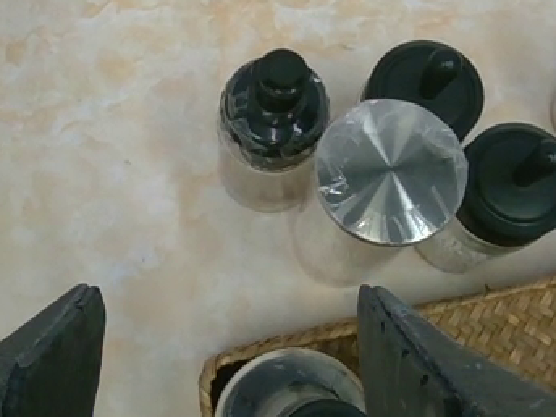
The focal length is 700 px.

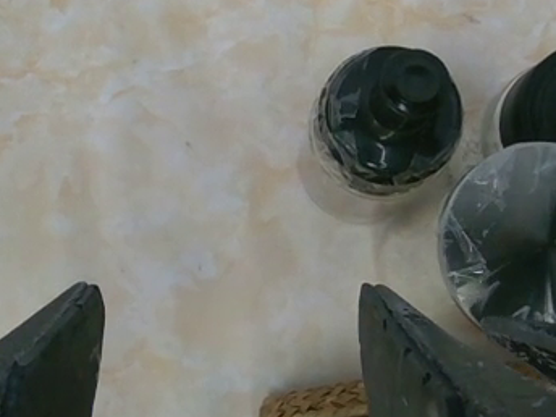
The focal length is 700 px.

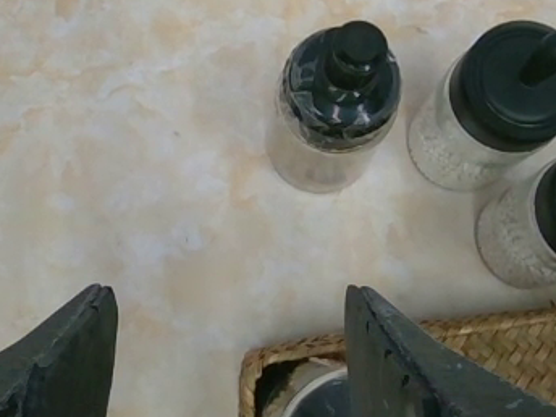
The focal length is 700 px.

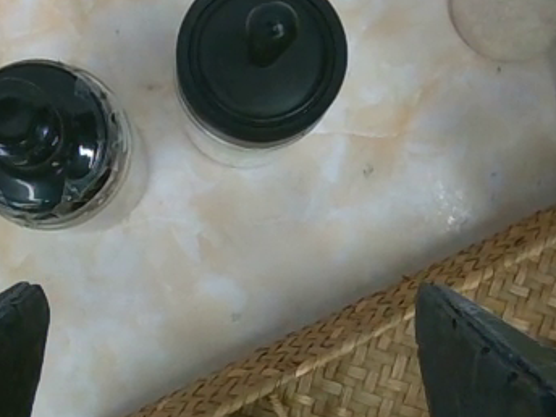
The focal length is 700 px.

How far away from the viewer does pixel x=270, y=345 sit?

Approx. 34 cm

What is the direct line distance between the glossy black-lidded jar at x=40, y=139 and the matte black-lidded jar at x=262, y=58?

Approx. 8 cm

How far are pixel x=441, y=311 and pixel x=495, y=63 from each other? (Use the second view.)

Approx. 14 cm

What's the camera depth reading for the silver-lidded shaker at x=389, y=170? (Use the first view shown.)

Approx. 32 cm

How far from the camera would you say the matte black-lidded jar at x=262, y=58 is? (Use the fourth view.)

Approx. 24 cm

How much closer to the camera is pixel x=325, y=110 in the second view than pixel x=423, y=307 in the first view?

13 cm

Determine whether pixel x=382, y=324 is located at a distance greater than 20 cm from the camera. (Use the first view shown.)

No

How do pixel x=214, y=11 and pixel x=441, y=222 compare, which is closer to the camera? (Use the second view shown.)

Pixel x=441, y=222

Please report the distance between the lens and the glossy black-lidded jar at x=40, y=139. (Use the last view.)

Approx. 22 cm

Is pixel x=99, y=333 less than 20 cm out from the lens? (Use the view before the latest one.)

Yes

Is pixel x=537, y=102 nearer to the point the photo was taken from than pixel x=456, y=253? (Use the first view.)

No

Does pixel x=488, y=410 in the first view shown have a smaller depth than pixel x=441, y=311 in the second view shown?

Yes

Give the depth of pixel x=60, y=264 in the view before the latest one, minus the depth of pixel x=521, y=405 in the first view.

34 cm

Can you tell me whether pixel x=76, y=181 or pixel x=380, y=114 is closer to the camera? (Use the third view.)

Pixel x=380, y=114

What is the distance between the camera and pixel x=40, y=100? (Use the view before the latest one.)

Approx. 44 cm

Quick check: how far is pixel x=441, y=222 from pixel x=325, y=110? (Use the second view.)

Approx. 8 cm

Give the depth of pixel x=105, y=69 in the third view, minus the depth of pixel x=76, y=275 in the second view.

7 cm

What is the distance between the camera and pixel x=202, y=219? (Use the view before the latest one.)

Approx. 44 cm

